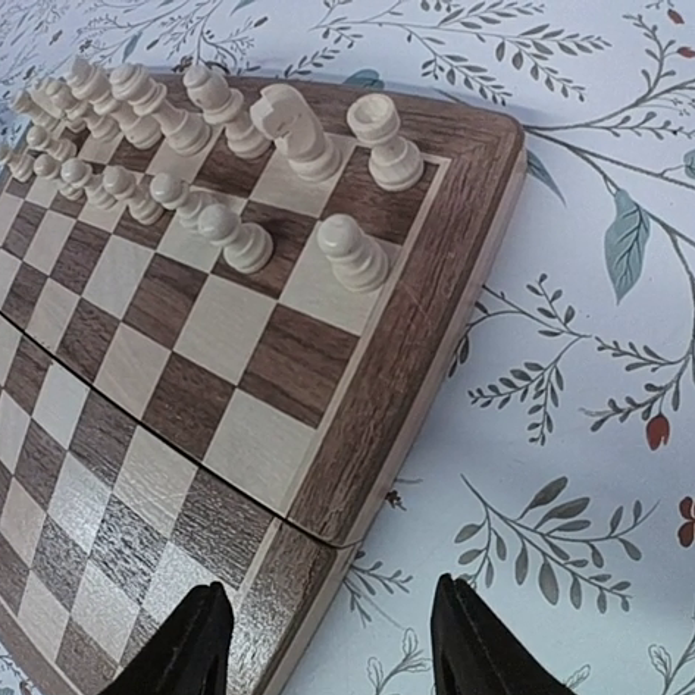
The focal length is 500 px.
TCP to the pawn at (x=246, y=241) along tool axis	0.090m.
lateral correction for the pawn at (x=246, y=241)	Left by 0.024m.
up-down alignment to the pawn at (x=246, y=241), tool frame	Up by 0.053m.
